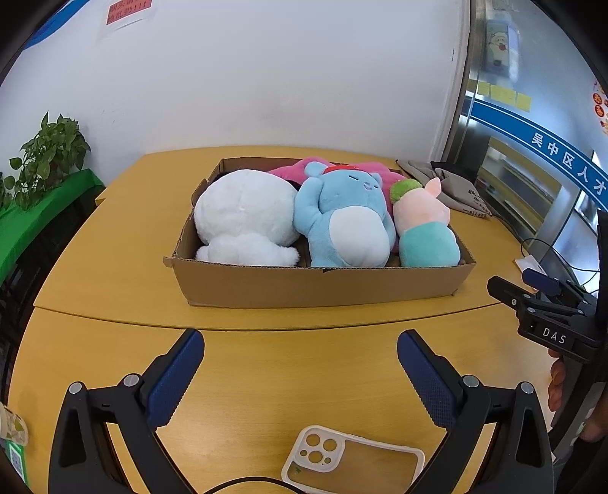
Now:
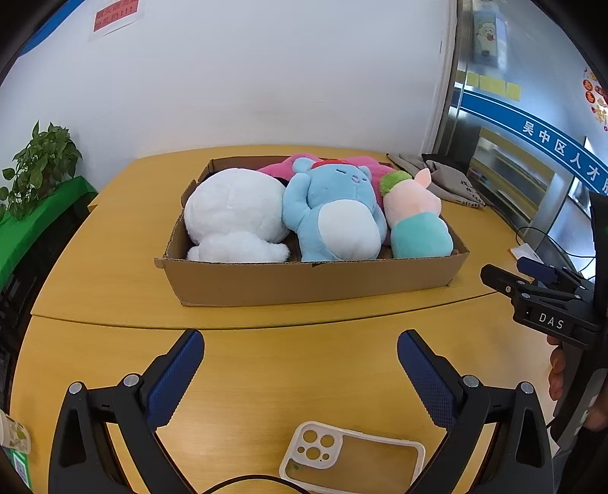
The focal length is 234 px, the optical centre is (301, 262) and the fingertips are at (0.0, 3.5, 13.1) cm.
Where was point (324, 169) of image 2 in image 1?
[336, 175]
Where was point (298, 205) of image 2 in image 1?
[310, 209]
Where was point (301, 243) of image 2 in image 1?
[311, 248]
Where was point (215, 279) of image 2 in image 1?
[223, 281]
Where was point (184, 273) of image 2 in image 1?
[193, 273]
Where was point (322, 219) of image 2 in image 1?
[333, 225]
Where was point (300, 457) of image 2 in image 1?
[303, 460]
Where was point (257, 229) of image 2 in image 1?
[268, 232]
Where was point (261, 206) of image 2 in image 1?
[272, 209]
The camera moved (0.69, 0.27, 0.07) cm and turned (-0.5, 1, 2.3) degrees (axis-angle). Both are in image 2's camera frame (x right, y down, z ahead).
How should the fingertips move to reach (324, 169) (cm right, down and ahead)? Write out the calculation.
Match in image 1: (336, 175)
Lens distortion: small
Corrected for the turn = (336, 175) rotated by (0.5, -1, -2.3) degrees = (328, 172)
Shift in x = 328 − 324 = 4 px, too small to triangulate
Depth ≈ 31.7 cm
Right of the camera ≈ 3.3 cm
Down from the camera ≈ -13.4 cm
From the fingertips = (right, down, depth) − fingertips = (3.3, -13.4, 31.7) − (0.0, 3.5, 13.1) = (3.3, -16.9, 18.6) cm
Would closing now pinch that exact spot? no
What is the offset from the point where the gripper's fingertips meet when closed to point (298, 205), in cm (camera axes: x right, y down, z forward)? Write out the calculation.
Match in image 1: (310, 209)
Lens distortion: small
Corrected for the turn = (310, 209) rotated by (0.5, -1, -2.3) degrees = (304, 207)
Shift in x = 304 − 298 = 6 px, too small to triangulate
Depth ≈ 31.0 cm
Right of the camera ≈ -0.3 cm
Down from the camera ≈ -7.7 cm
From the fingertips = (right, down, depth) − fingertips = (-0.3, -7.7, 31.0) − (0.0, 3.5, 13.1) = (-0.3, -11.2, 17.9) cm
Would closing now pinch that exact spot? no
